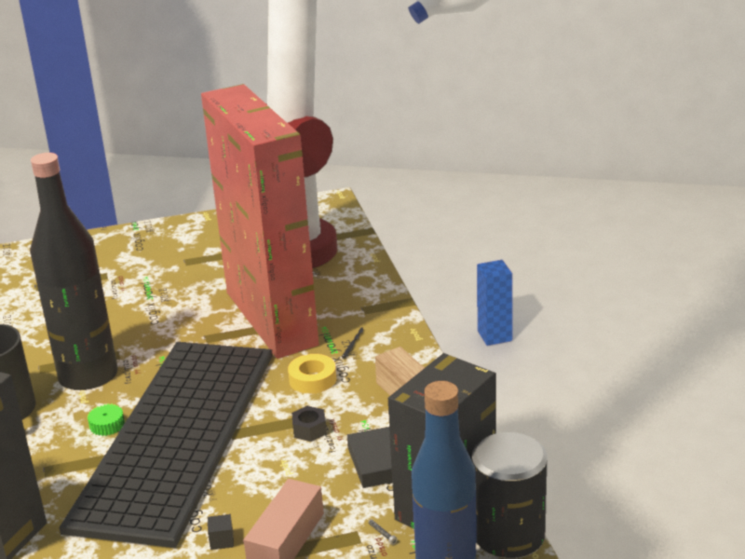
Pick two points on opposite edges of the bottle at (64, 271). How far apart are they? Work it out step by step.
Real span ≈ 7.4 cm
Opposite edges: (35, 277), (98, 265)
Span in pixels = √((98 − 35)² + (277 − 265)²) = 64 px
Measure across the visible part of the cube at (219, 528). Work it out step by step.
Real span ≈ 3.4 cm
Opposite edges: (218, 515), (222, 548)
Span in pixels = √((222 − 218)² + (548 − 515)²) = 33 px
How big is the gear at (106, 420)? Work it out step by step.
Real span ≈ 4.2 cm
Opposite edges: (88, 420), (124, 420)
Span in pixels = 124 − 88 = 36 px
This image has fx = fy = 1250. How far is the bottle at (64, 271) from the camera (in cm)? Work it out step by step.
Distance from the camera = focal length × real span / span in pixels = 1250 × 7.4 / 64 = 144.5 cm
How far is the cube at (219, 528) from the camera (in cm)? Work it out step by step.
Distance from the camera = focal length × real span / span in pixels = 1250 × 3.4 / 33 = 128.8 cm
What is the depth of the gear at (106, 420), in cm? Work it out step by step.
Distance from the camera = focal length × real span / span in pixels = 1250 × 4.2 / 36 = 145.8 cm
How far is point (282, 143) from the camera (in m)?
1.455
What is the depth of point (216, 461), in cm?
140.6
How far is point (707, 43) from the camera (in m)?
3.600
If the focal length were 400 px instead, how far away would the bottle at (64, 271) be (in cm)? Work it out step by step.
Distance from the camera = focal length × real span / span in pixels = 400 × 7.4 / 64 = 46.2 cm
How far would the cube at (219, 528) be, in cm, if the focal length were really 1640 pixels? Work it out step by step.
Distance from the camera = focal length × real span / span in pixels = 1640 × 3.4 / 33 = 169.0 cm
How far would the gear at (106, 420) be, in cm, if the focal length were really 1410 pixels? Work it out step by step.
Distance from the camera = focal length × real span / span in pixels = 1410 × 4.2 / 36 = 164.5 cm
